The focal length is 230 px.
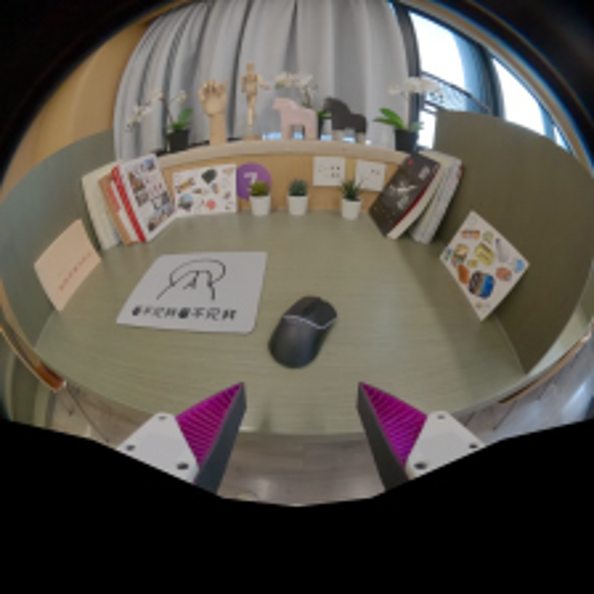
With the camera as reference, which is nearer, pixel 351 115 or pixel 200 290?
pixel 200 290

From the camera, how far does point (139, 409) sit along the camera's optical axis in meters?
0.21

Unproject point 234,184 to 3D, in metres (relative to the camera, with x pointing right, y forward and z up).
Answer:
(-0.179, 0.590, 0.318)

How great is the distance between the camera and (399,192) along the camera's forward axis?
1.685 ft

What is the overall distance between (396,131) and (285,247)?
50.8cm

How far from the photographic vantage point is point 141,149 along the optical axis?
2.466ft

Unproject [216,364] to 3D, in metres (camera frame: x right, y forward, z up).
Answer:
(-0.102, 0.269, -0.085)

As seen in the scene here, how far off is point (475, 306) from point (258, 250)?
449 millimetres

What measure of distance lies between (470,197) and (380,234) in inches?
10.13

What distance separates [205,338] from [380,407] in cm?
25.3

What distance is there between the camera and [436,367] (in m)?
0.26

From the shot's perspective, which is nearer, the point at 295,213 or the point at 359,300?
the point at 359,300

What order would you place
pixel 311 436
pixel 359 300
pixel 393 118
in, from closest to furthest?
pixel 311 436 < pixel 359 300 < pixel 393 118

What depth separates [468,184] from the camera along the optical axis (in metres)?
0.38

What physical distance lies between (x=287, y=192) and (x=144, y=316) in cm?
49.6

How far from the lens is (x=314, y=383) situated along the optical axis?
0.25m

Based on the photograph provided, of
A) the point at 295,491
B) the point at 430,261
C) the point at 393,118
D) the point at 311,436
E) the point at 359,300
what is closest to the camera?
the point at 311,436

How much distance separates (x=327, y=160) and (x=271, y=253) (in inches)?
12.68

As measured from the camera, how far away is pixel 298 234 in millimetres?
522

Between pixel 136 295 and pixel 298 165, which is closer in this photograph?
pixel 136 295

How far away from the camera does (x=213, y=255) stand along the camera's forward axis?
0.46 m

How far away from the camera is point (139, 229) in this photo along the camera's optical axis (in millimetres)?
498

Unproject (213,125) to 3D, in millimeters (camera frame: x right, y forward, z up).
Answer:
(-253, 520, 513)
